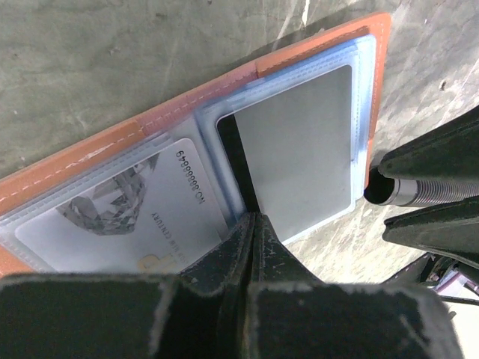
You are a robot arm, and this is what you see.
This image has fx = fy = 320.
Query: Moving left or right — which one takes the gripper toward the pale printed credit card at pixel column 141, row 224? Answer in JSON.
Result: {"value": "left"}
Query: Considering only the vertical axis of the image, is the pale printed credit card at pixel column 141, row 224 down or up from the wallet at pixel column 253, row 145? Answer in JSON.
Result: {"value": "down"}
Query: relative to the wallet at pixel column 253, row 145, is the pale printed credit card at pixel column 141, row 224 left or right in the picture? Answer in JSON.
Result: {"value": "left"}
